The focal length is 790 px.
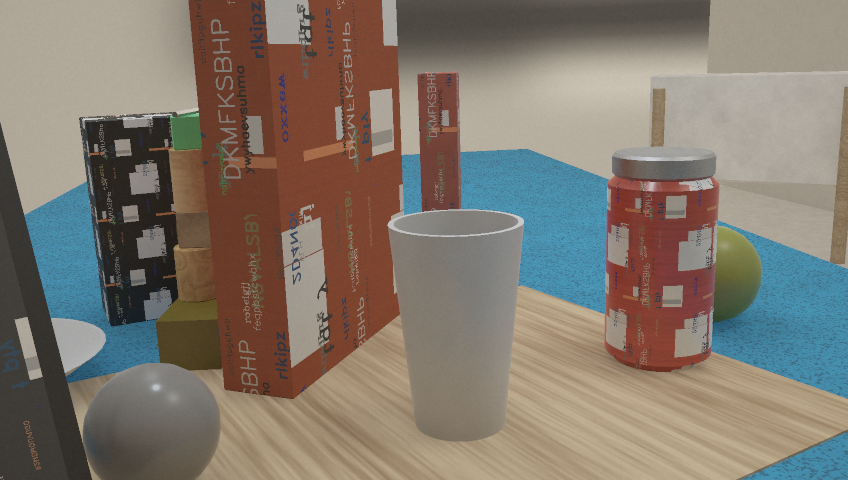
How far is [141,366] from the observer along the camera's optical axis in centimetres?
37.6

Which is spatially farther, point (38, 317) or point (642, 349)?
point (642, 349)

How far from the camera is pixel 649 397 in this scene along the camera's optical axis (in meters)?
0.47

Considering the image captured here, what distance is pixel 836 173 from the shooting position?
1.62 meters

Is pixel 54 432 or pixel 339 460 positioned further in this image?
pixel 339 460

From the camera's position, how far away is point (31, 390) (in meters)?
0.33

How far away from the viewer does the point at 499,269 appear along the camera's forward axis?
15.81 inches

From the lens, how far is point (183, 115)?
545mm

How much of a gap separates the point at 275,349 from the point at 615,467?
0.688ft

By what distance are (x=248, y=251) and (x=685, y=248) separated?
0.26 meters

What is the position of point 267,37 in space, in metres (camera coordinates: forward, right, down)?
(0.438, -0.086, -0.112)

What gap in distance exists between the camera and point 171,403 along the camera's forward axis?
1.177 feet

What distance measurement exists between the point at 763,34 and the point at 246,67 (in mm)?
5106

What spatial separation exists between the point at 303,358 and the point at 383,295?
0.12m

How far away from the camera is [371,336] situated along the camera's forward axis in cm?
59.0

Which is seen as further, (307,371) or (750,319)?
(750,319)

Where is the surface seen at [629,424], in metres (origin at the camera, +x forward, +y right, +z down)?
(0.438, 0.113, 0.102)
